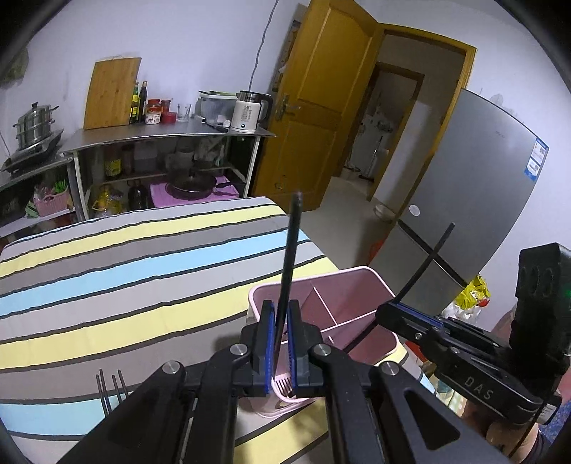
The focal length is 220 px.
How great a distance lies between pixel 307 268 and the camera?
1.362 feet

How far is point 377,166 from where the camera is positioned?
11.527 feet

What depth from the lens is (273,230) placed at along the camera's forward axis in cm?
48.2

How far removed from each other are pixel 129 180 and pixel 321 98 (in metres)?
1.410

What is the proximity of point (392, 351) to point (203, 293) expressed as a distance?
10.49 inches

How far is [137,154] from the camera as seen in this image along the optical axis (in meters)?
1.019

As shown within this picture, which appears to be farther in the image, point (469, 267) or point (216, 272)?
point (469, 267)

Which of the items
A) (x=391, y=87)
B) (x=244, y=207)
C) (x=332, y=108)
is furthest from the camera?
(x=391, y=87)

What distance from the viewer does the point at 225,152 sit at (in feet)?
4.555

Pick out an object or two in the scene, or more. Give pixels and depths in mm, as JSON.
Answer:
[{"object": "table", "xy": [107, 278], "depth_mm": 267}]

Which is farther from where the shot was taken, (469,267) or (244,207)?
(469,267)

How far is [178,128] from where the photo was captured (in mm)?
931

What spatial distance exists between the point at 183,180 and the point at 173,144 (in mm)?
315

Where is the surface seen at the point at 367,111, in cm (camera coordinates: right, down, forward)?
(133.5, -218.3, 279.8)

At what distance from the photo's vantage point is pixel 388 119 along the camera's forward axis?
3.038 m

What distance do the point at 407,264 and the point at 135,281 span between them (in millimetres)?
1101

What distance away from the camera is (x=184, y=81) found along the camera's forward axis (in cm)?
97.1

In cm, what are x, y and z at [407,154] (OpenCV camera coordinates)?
(157.1, -120.4, 226.7)
